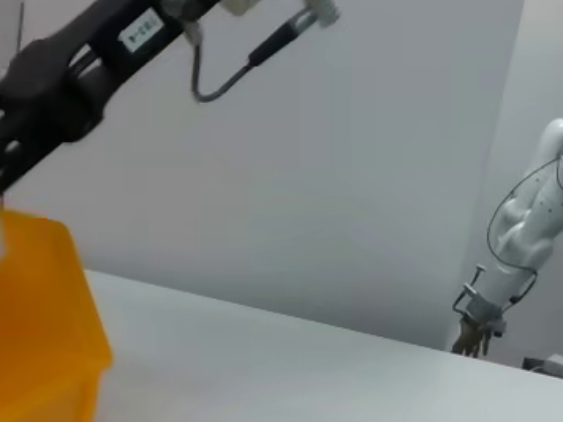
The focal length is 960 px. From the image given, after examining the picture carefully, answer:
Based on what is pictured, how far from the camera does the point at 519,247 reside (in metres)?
1.878

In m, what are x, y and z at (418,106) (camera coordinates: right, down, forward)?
(0.106, -0.081, 0.760)

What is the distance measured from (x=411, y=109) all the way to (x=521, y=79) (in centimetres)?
169.8

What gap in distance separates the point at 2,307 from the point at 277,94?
1.195ft

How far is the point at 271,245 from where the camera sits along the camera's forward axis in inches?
31.48

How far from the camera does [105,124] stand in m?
0.799

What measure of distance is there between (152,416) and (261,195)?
284mm

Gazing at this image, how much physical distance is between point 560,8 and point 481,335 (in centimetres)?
84.3

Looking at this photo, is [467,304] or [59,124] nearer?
[59,124]

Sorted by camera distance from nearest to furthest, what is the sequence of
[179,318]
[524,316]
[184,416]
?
[184,416] < [179,318] < [524,316]

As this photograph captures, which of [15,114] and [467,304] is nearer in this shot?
[15,114]

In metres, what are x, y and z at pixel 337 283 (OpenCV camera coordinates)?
(0.047, 0.060, 0.798)

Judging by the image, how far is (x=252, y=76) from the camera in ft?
2.535

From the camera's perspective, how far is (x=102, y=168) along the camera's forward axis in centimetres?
80.8

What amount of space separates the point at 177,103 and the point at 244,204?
0.099 meters

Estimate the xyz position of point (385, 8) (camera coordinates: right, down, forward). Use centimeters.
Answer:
(7.8, -15.4, 74.7)

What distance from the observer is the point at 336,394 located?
2.063 feet

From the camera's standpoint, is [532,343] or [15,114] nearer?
[15,114]

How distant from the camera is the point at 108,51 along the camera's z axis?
42.9cm

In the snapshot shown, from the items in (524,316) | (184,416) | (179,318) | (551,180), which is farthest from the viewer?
(524,316)

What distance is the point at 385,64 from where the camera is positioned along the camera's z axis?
75.6cm

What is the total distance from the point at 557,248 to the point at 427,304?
155.7cm

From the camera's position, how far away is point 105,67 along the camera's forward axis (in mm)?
430
